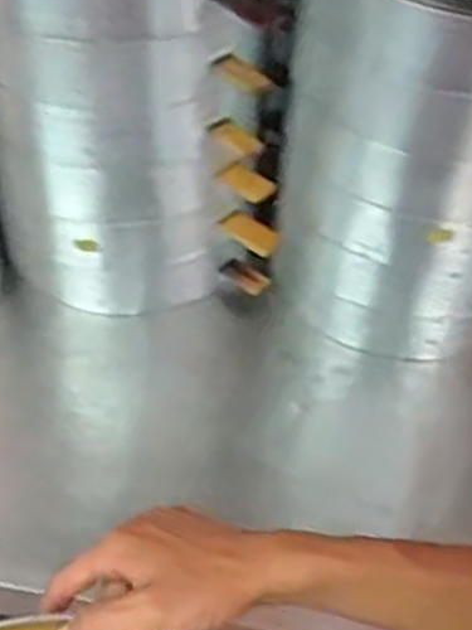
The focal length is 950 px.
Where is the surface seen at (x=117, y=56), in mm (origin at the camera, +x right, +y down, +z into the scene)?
(-97, -214, 793)

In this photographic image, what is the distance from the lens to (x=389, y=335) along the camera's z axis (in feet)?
3.13

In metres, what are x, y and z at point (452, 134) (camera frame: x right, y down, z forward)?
(0.173, -0.144, 0.758)

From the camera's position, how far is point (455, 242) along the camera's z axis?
858 mm

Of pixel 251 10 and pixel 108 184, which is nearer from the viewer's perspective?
pixel 251 10

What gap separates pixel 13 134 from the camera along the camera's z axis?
2.852 feet

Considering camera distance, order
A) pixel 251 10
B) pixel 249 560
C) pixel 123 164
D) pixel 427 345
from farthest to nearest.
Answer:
pixel 427 345
pixel 123 164
pixel 251 10
pixel 249 560

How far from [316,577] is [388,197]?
43.1 cm

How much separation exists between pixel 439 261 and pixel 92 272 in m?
0.34

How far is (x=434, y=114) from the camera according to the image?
74.9cm

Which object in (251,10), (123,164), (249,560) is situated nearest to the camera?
(249,560)

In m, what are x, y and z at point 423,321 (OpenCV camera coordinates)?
(0.186, 0.007, 0.938)

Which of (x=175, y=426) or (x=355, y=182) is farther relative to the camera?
(x=175, y=426)

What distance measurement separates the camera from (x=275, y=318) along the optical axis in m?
1.01

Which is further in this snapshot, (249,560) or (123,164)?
(123,164)

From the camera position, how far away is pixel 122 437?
0.92 metres

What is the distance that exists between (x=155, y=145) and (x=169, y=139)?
1.4 centimetres

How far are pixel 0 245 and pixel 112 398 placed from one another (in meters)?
0.20

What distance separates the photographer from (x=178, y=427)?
923 mm

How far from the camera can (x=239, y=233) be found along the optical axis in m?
0.96

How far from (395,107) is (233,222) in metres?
0.24

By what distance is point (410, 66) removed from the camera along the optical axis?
0.74 m

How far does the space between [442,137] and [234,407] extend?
33.7cm
